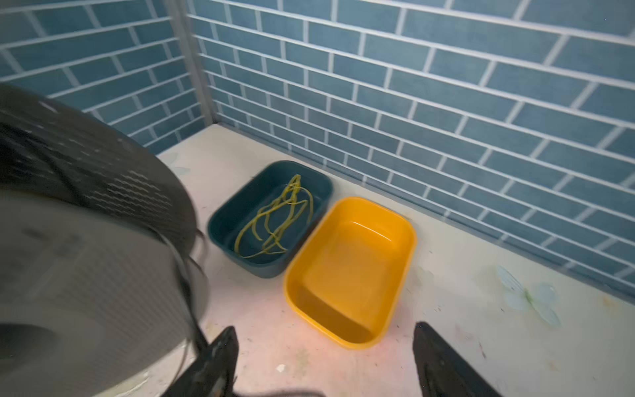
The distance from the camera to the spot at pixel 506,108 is 14.4in.
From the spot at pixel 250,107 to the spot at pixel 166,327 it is 25.1in.
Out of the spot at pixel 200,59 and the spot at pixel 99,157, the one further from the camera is the spot at pixel 200,59.
